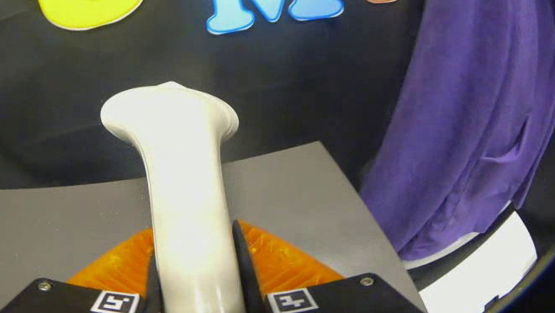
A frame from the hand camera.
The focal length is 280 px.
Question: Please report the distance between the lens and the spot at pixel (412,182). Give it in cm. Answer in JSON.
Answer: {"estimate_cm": 27.5}

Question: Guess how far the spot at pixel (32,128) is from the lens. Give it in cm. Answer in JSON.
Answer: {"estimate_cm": 51.3}

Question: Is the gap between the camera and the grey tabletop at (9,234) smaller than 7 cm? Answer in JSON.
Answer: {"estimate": false}

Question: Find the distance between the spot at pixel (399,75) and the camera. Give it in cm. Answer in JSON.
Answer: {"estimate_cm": 86.6}

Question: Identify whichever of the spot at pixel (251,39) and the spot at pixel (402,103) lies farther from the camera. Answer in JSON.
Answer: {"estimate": "spot at pixel (251,39)"}

